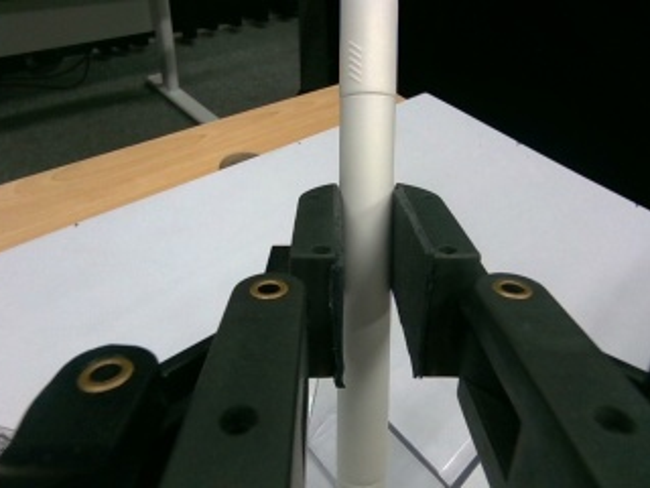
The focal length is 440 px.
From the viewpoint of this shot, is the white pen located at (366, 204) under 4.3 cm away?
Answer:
No.
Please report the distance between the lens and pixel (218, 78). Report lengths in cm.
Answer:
193.8 cm or so.
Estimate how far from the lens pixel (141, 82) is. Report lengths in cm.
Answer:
The camera is 188.4 cm from pixel (141, 82).
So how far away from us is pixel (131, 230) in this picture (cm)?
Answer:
Estimated at 30.9 cm.
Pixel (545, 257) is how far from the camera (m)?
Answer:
The depth is 0.334 m.
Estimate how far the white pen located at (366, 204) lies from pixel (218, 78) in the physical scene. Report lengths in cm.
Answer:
About 203.6 cm, straight-line.
